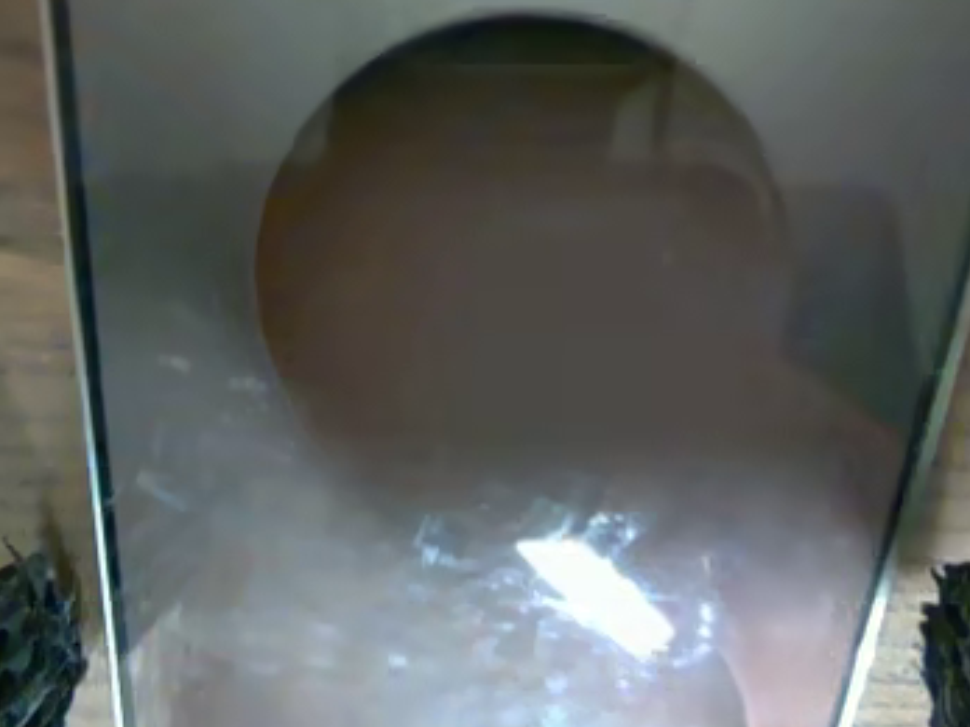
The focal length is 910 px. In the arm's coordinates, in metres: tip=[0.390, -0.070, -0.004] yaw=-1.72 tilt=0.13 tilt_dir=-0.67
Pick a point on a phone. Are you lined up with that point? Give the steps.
Phone: at (529, 216)
Where the gripper would land: (470, 614)
Offset right in the image ≈ 0.005 m
Offset up in the image ≈ 0.043 m
Image right, in the arm's axes = (cos(yaw), sin(yaw)) = (cos(-1.72), sin(-1.72)) = (-0.149, -0.989)
Image up, in the arm's axes = (-sin(yaw), cos(yaw)) = (0.989, -0.149)
Move = offset right * image right + offset up * image up = 0.005 * (-0.149, -0.989) + 0.043 * (0.989, -0.149) = (0.042, -0.011) m
Goal = tip + move = (0.390, -0.070) + (0.042, -0.011) = (0.432, -0.081) m
Length of the move = sqrt(0.042^2 + (-0.011)^2) = 0.043 m
Lined up (within 0.02 m)? 0.043 >= 0.02, so no
